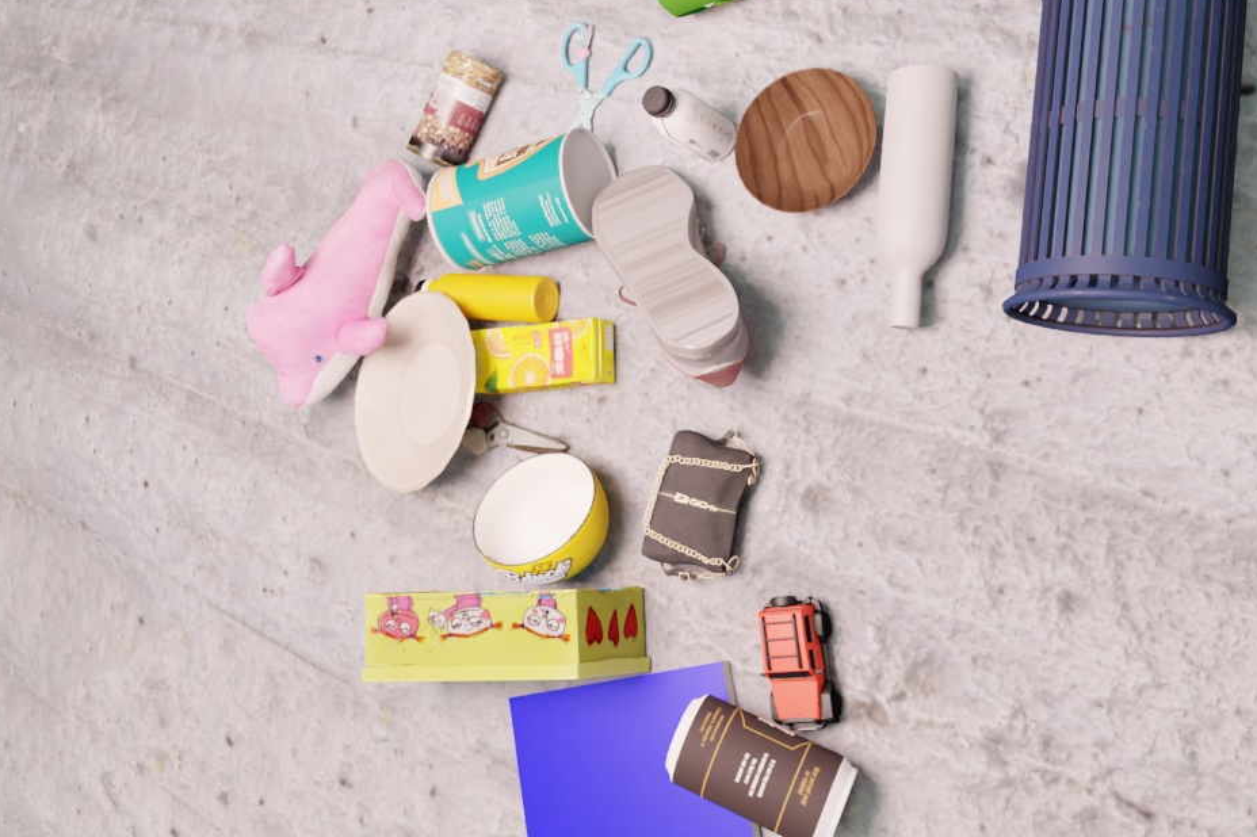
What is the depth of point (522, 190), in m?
1.065
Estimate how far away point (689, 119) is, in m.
1.004
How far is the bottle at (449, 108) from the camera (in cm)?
120.1
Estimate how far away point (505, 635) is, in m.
1.011
